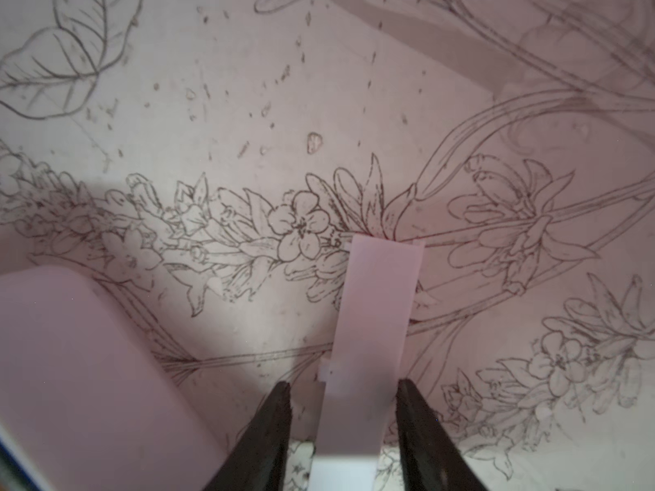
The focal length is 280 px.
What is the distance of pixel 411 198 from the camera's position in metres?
0.092

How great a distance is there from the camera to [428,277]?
0.095 meters

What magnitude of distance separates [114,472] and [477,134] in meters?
0.135

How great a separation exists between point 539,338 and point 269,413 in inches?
3.68

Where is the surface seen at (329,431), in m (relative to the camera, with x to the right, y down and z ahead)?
(0.001, 0.065, 0.104)

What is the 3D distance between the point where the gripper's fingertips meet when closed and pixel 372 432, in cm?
2.0

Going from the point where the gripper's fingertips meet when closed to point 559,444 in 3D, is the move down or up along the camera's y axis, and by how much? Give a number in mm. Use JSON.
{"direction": "down", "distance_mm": 19}

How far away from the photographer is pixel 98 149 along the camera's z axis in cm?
9.9

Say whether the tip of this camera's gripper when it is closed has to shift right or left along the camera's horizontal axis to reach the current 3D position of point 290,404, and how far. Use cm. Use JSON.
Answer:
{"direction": "left", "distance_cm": 2.0}

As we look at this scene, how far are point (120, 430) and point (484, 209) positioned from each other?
4.88 inches

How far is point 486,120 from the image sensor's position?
8.7 cm

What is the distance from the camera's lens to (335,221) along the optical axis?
0.095 meters

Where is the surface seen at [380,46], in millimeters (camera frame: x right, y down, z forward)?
(18, -60, 87)

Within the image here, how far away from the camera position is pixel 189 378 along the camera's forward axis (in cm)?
10.7

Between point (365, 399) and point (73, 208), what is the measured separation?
0.401ft

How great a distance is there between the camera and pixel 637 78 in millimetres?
81

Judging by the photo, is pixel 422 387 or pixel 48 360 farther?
pixel 422 387

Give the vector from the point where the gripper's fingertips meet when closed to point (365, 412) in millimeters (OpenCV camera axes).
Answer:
(8, 8, 6)

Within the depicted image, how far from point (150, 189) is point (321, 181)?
0.060m

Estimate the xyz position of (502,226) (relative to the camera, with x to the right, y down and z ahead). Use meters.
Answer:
(0.060, -0.006, 0.091)

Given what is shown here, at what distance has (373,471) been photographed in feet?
0.344

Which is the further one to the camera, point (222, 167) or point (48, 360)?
point (222, 167)

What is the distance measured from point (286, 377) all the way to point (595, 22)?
5.93 inches

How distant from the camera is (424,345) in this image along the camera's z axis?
0.098 meters
